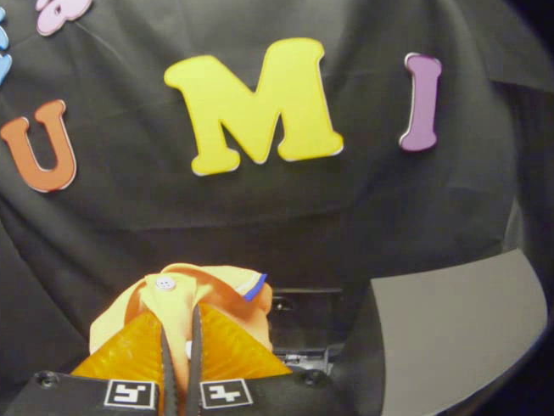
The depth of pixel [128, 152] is 601mm.
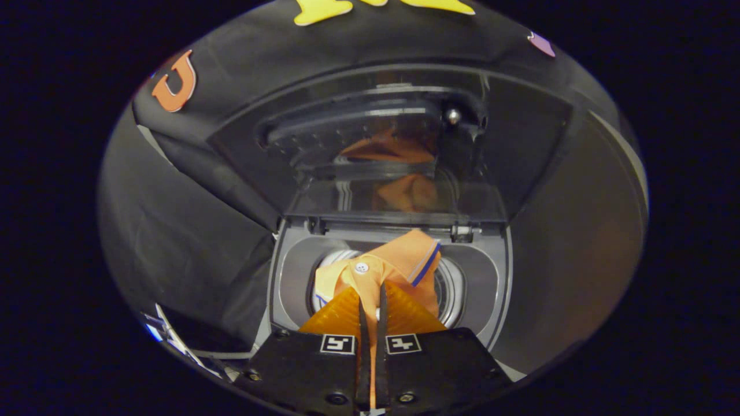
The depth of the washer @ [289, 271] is 260mm.
